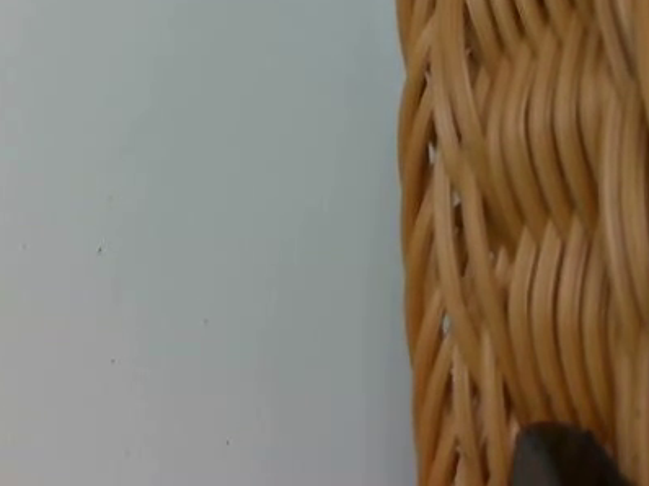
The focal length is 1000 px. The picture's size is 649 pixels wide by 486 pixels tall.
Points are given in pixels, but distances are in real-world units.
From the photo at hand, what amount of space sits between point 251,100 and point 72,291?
3.48 inches

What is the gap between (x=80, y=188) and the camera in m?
0.282

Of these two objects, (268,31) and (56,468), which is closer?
(56,468)

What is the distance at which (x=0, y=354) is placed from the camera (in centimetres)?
26.2

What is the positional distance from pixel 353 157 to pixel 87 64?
9.9 centimetres

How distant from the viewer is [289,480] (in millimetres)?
309

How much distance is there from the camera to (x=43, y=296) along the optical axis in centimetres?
27.1

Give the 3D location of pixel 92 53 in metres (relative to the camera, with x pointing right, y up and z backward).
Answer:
(-0.069, 0.056, -0.291)

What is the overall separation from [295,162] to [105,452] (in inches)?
4.40

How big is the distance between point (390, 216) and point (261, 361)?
0.240ft

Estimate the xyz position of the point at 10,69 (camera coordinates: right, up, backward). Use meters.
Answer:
(-0.088, 0.049, -0.276)

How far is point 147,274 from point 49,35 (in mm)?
75

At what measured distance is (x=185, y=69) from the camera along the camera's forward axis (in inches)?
12.16

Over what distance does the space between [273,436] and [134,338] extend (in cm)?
5.5

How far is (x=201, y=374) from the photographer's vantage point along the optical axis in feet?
0.973

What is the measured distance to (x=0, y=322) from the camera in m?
0.263

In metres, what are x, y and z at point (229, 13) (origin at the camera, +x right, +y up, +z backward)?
(-0.031, 0.075, -0.321)

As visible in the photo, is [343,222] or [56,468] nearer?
[56,468]

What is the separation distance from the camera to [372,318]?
0.336m

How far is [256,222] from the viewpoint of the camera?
0.315m
